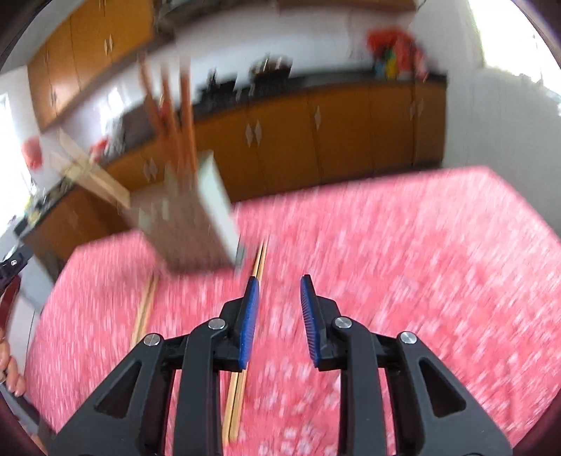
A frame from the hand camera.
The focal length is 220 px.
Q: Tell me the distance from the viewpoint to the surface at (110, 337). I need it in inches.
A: 8.5
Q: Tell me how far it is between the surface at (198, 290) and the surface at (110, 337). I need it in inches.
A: 6.8
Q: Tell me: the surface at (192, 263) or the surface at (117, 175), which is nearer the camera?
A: surface at (192, 263)
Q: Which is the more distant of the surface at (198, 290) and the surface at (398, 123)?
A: surface at (398, 123)
